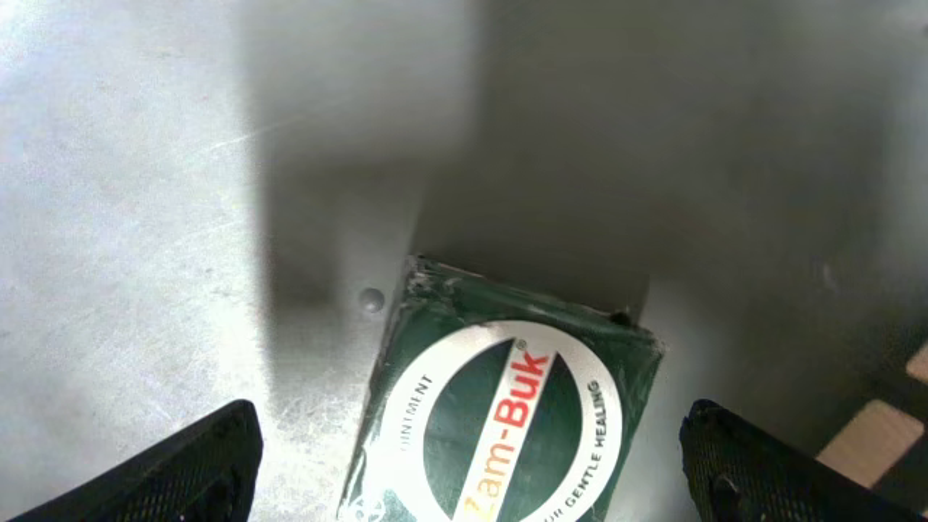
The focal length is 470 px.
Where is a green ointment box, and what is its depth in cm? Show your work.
Pixel: (514, 376)
Edges: (369, 385), (622, 461)
Size in pixels = √((622 - 369)² + (461 - 385)²) = 264 px
Real size ≈ 6.3 cm
Depth = focal length · real size / size in pixels = 470 · 6.3 / 264 = 11.2 cm
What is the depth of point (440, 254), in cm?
12.2
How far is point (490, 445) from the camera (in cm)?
11.0
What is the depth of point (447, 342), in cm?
10.8
